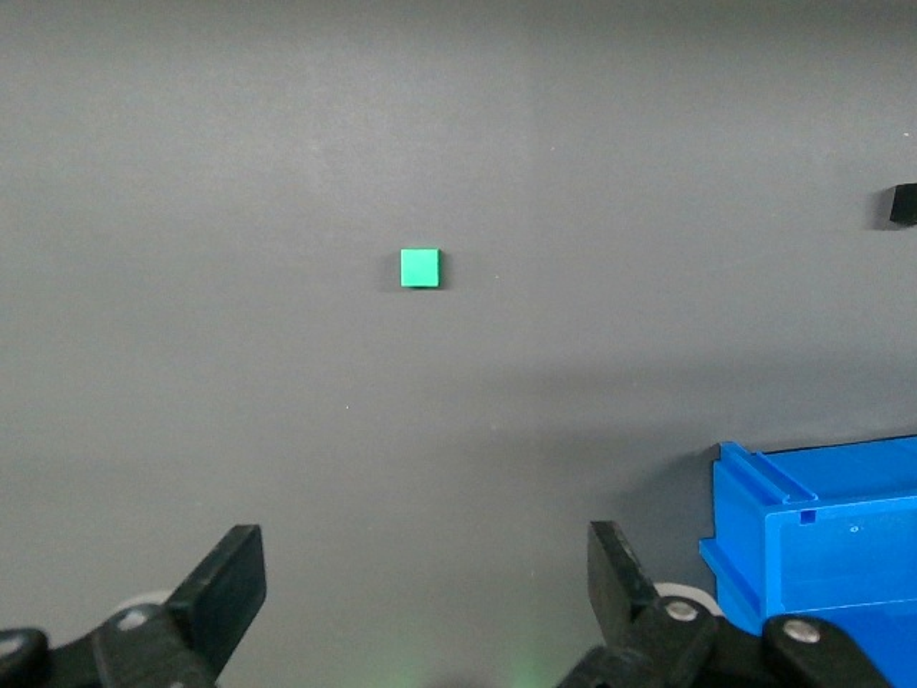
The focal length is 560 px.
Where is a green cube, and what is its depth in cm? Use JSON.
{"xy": [419, 261], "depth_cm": 53.4}
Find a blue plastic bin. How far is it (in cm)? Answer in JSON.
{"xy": [838, 559], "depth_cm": 62.6}
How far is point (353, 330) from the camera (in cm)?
58.0
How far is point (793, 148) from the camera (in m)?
0.538
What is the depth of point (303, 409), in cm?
59.8
